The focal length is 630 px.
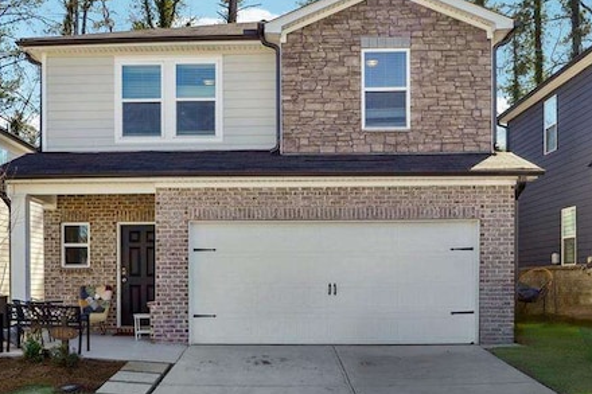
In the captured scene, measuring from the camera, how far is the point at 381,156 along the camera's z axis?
11.0 metres

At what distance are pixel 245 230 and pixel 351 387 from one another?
3.62 meters

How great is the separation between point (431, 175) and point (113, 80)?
6.15 meters

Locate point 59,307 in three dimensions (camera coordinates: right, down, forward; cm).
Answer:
(-357, 167, 936)

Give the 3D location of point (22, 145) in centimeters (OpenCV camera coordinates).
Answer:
(-742, -139, 1666)

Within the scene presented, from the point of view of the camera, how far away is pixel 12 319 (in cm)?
992

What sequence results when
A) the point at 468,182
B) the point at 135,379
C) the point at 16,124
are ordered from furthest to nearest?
the point at 16,124 > the point at 468,182 > the point at 135,379

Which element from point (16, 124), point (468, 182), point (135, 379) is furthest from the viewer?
point (16, 124)

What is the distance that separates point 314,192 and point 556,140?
8.73 meters

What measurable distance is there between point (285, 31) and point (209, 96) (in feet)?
6.15

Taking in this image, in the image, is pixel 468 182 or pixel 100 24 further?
pixel 100 24

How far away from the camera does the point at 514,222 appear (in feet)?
34.8

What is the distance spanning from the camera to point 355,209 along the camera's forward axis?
10.5 meters

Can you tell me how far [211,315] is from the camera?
10.4 m

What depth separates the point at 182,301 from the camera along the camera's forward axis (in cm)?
1039

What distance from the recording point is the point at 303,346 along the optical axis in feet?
33.8

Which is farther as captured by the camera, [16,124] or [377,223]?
[16,124]

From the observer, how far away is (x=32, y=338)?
914 cm

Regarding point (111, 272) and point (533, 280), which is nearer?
point (111, 272)

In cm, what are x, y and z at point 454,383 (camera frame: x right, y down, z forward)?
(195, 231, 794)

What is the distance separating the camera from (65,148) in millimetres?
11779

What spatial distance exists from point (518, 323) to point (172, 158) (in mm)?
8222

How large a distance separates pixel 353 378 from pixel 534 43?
1979 centimetres
